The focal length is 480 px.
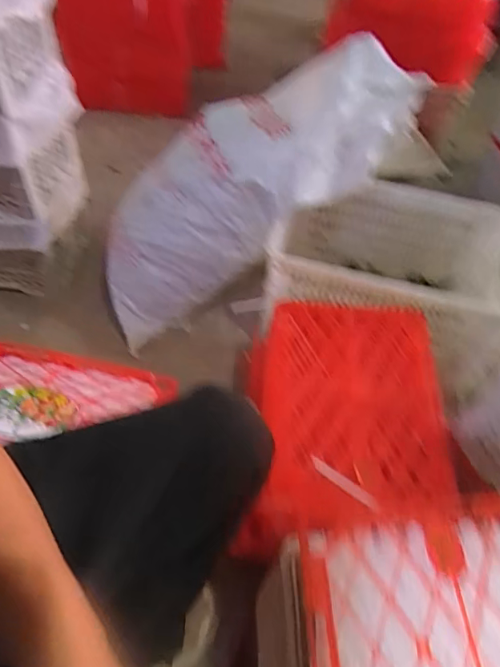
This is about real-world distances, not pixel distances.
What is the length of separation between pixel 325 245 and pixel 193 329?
0.399 metres

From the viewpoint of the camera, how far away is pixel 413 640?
1.422ft

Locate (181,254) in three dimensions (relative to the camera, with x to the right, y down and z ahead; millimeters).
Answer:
(-145, -167, 1013)

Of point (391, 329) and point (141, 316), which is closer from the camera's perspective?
point (391, 329)

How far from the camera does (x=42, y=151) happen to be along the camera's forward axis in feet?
3.181

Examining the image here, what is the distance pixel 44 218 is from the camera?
1031mm

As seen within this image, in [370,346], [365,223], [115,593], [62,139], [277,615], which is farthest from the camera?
[365,223]

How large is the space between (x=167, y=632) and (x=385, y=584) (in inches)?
11.26

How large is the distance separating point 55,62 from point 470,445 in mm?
1039

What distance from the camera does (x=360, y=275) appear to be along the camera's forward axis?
91.3 centimetres

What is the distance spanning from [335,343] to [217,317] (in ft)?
1.221

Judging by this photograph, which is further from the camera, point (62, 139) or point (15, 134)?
point (62, 139)

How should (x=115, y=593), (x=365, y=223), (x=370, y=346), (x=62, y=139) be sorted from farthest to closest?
1. (x=365, y=223)
2. (x=62, y=139)
3. (x=370, y=346)
4. (x=115, y=593)

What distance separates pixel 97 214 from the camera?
115.7 cm

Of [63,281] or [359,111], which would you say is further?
[63,281]

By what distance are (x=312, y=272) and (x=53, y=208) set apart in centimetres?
59.7

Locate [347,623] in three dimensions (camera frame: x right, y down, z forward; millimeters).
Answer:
(91, 271, 446)

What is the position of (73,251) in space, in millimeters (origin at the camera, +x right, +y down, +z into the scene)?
(-437, -203, 1181)

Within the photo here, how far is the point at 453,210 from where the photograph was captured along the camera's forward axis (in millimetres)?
1101

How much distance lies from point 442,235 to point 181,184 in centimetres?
63.1

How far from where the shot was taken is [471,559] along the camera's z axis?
0.463m

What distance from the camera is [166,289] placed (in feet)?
3.437

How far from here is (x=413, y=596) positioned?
45.1 centimetres
